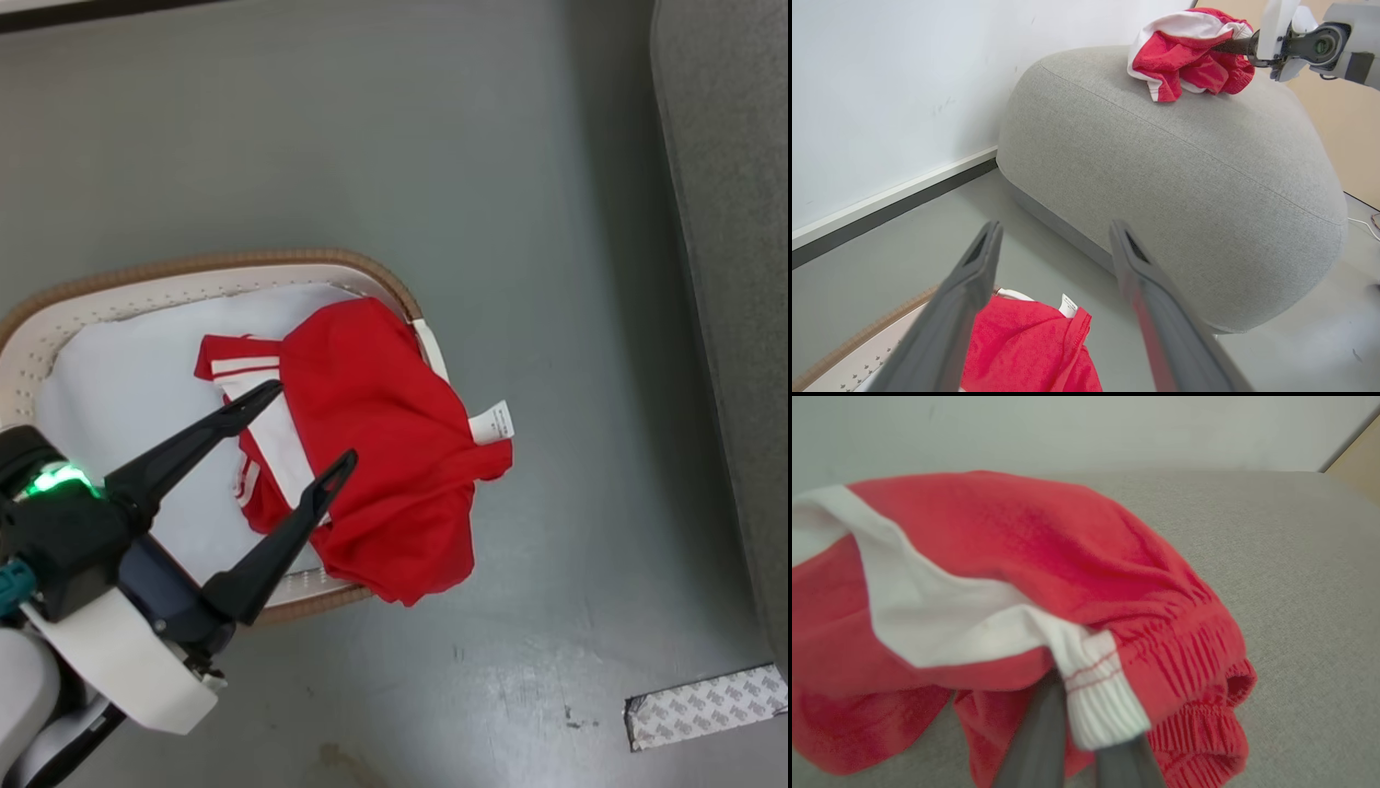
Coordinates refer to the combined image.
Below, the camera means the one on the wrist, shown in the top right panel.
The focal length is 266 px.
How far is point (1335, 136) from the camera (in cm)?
115.9
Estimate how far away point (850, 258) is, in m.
0.459
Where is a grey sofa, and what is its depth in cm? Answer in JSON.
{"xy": [1173, 163], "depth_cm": 35.9}
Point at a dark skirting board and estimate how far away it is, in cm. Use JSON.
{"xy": [865, 225], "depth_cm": 48.8}
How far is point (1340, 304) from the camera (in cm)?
67.6
